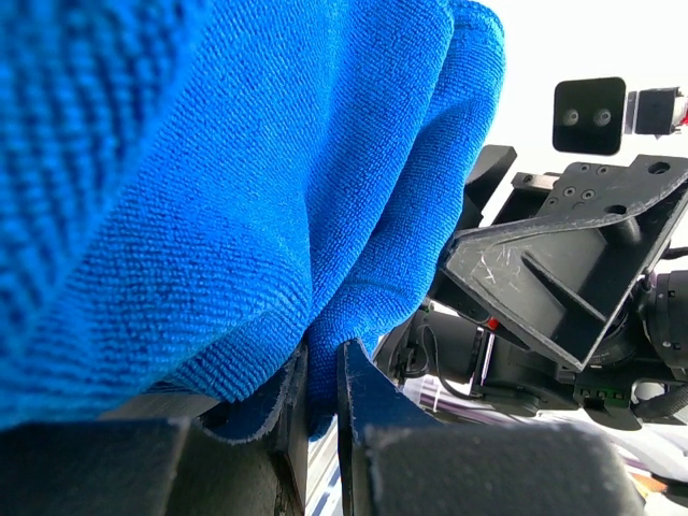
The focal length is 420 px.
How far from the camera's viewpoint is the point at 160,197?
0.07 metres

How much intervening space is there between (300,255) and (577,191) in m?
0.12

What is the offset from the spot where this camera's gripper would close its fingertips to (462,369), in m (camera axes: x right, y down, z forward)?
(0.111, 0.074, 0.235)

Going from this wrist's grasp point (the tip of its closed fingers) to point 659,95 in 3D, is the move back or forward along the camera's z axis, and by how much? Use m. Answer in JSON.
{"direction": "forward", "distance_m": 0.050}

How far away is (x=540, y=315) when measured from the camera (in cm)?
15.9

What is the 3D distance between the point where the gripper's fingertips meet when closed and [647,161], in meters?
0.14

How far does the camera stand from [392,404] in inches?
3.11

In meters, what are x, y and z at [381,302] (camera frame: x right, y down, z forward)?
(0.010, 0.014, 0.139)

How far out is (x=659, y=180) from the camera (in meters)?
0.16

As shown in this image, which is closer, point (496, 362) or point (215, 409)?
point (215, 409)

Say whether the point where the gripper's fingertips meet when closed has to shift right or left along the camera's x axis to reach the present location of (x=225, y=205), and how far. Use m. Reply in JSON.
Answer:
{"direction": "left", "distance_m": 0.017}

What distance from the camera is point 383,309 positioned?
0.14 meters

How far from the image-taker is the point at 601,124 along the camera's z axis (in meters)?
0.22

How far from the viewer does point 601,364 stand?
0.906 ft

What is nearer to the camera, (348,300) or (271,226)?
(271,226)

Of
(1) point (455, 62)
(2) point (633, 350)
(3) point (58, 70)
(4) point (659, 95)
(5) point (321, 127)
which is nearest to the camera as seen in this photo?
(3) point (58, 70)

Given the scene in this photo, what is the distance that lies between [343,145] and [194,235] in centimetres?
6.7

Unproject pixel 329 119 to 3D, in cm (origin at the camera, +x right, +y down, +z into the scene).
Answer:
(-0.6, -4.2, 12.3)

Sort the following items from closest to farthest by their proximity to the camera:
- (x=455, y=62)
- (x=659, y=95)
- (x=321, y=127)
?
(x=321, y=127) < (x=455, y=62) < (x=659, y=95)

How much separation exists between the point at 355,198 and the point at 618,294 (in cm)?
11.0

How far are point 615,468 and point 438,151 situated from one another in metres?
0.13

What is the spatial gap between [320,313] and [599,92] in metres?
0.20

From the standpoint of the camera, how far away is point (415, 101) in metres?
0.13

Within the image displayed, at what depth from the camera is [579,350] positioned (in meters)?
0.16

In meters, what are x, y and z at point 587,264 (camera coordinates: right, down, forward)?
(0.095, 0.001, 0.167)

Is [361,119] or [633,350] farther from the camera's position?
[633,350]

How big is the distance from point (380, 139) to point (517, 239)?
63 mm
